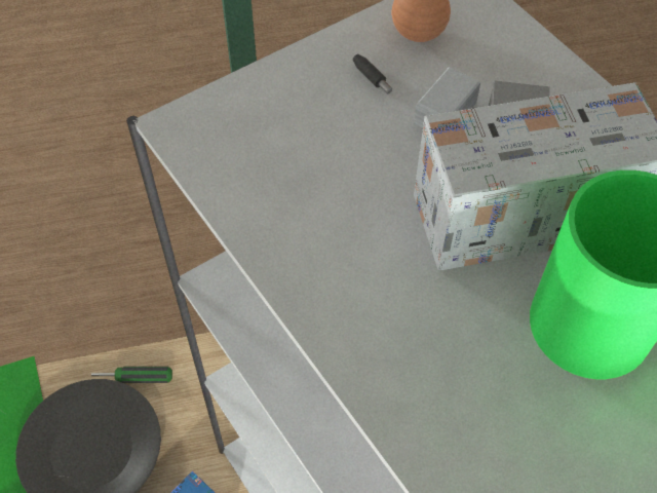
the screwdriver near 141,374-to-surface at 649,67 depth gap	145.0 cm
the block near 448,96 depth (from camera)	60.1 cm
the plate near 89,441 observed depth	115.6 cm
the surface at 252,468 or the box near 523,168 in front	The box near 523,168
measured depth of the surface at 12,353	211.9 cm
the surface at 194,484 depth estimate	106.1 cm
